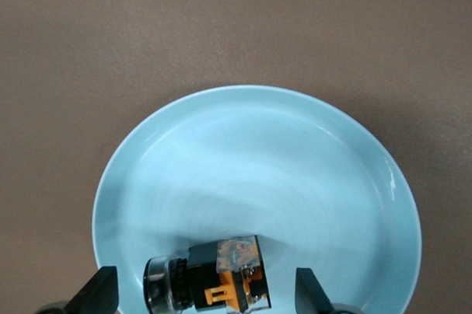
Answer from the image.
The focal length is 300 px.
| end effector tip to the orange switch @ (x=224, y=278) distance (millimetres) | 13 |
